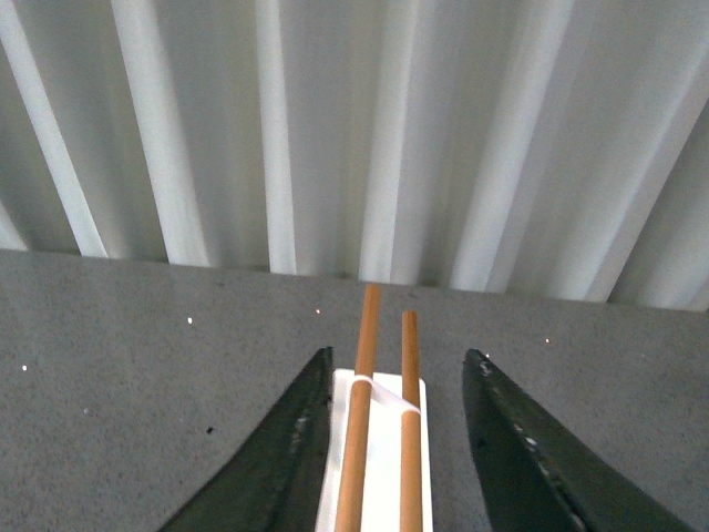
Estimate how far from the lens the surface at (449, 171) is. 22.6 inches
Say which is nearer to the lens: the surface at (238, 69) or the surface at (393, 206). the surface at (238, 69)
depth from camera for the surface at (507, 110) 19.9 inches
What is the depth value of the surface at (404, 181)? 22.3 inches
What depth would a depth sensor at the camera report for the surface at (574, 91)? 20.0 inches
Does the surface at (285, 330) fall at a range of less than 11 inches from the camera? no
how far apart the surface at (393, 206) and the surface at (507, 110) 7.0 inches
